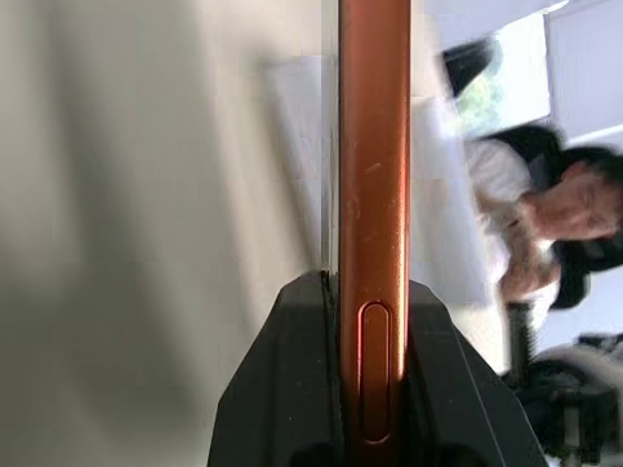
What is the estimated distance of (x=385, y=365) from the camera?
65mm

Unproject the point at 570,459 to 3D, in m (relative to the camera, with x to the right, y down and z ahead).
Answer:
(0.130, 0.114, 0.254)

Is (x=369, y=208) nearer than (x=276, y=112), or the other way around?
(x=369, y=208)

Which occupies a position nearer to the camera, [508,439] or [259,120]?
[508,439]

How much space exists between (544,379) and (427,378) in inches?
9.41

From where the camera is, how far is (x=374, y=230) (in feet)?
0.215

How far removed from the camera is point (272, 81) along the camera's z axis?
212mm

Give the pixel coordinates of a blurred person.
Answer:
(559, 209)

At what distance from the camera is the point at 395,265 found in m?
0.065

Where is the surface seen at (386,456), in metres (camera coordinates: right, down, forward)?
(0.009, 0.028, 0.064)

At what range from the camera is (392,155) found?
67mm

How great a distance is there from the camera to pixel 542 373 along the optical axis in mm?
273

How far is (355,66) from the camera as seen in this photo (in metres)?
0.068

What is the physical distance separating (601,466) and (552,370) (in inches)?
1.94

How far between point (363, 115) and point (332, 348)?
1.25 inches

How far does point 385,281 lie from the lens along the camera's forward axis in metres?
0.065

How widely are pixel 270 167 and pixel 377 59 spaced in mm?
124

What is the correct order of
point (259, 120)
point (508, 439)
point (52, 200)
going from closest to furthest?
point (508, 439), point (52, 200), point (259, 120)
